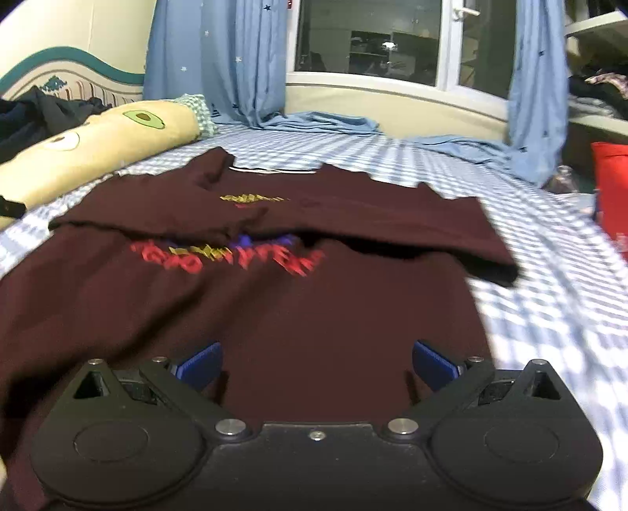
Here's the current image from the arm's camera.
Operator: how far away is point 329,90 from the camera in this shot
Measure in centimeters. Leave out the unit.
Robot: 125.2
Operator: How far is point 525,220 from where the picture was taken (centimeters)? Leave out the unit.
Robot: 48.0
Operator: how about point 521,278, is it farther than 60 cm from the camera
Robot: no
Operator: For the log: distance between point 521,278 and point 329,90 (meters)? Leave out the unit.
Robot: 1.332
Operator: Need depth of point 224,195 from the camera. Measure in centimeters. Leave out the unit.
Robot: 41.3
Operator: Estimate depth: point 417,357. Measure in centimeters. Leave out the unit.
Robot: 12.1
